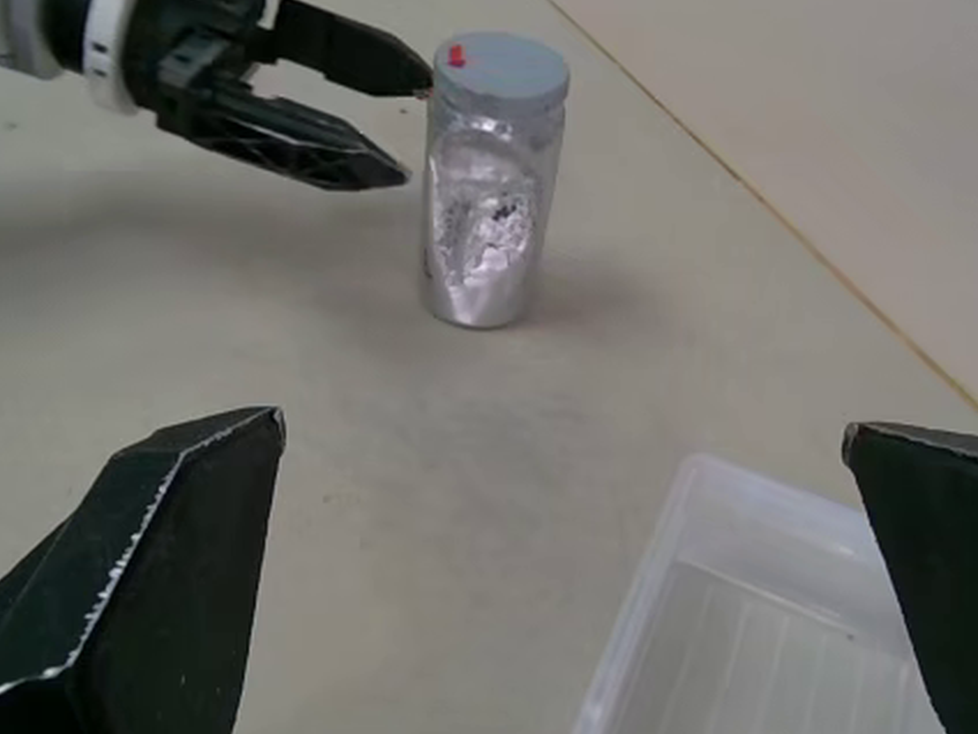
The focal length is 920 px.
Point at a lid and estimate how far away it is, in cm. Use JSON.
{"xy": [520, 72], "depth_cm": 32.4}
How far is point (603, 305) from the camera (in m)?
0.408
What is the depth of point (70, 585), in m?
0.062
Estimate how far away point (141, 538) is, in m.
0.066
